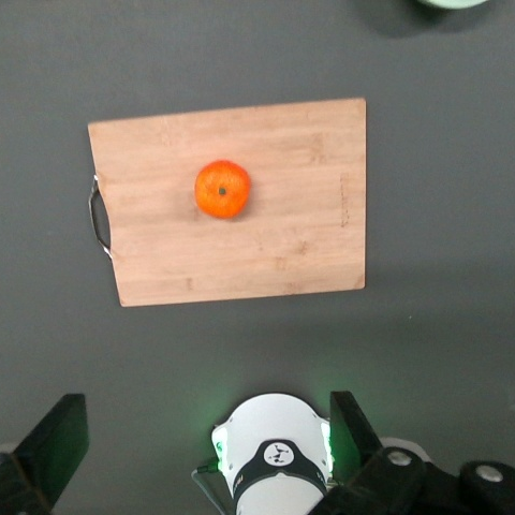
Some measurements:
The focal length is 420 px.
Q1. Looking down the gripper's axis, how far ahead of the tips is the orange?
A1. 12.1 inches

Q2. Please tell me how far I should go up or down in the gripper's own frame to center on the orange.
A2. Up by 4.7 inches

